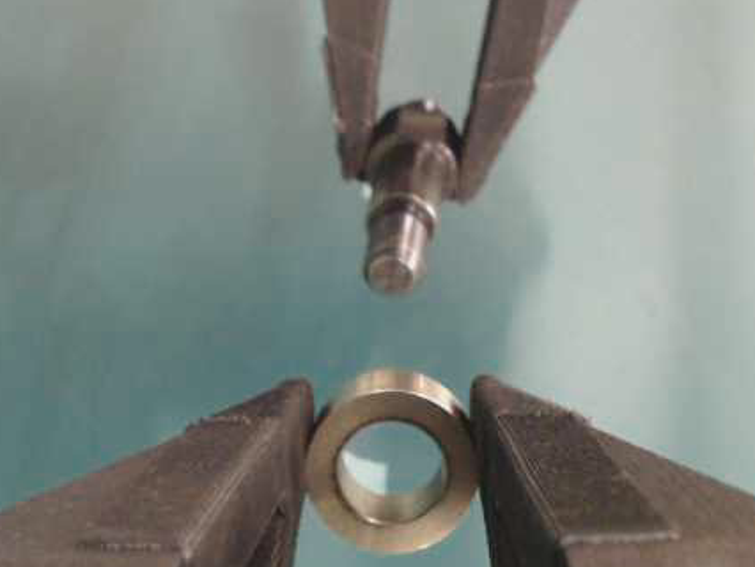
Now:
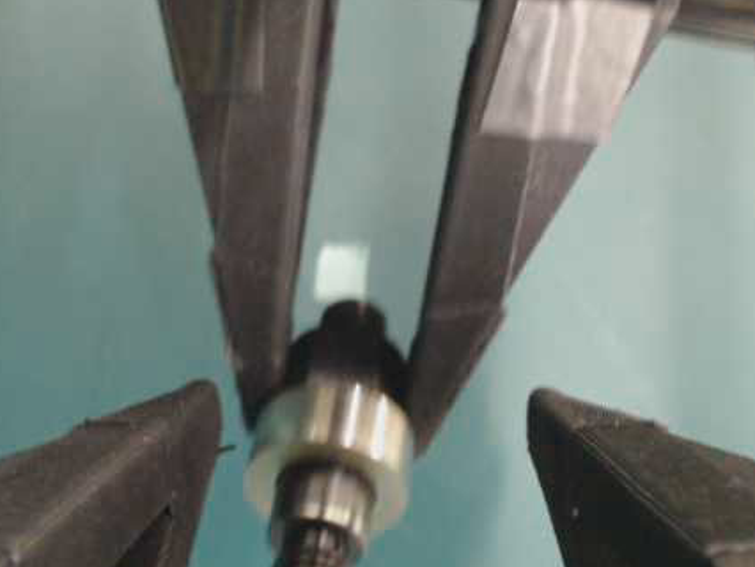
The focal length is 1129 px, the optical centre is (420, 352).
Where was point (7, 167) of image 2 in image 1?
[106, 76]
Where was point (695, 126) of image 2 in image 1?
[690, 62]
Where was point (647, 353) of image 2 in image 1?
[647, 245]
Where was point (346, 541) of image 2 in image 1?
moved
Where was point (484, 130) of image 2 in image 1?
out of view
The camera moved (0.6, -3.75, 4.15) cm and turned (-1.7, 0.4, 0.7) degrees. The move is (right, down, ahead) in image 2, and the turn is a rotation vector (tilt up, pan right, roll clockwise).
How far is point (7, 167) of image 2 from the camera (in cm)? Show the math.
Match in image 1: (106, 76)
Lens distortion: small
Corrected for the turn = (106, 76) rotated by (1.7, -0.4, -0.7) degrees = (91, 44)
Parallax in y = 44 - 167 = -123 px
Pixels from centre = 44 - 352 = -308 px
Depth = (focal length × move down - pixels from centre × move ahead) / parallax = (1129 × (-3.75) - (-308) × 4.15) / (-123) = (-4233.75 - (-1278.2)) / (-123) = -2955.55 / (-123) = 24.0 cm
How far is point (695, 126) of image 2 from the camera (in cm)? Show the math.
Match in image 1: (690, 62)
Lens distortion: small
Corrected for the turn = (690, 62) rotated by (1.7, -0.4, -0.7) degrees = (680, 23)
Parallax in y = 23 - 126 = -103 px
Pixels from centre = 23 - 352 = -329 px
Depth = (focal length × move down - pixels from centre × move ahead) / parallax = (1129 × (-3.75) - (-329) × 4.15) / (-103) = (-4233.75 - (-1365.35)) / (-103) = -2868.4 / (-103) = 27.8 cm
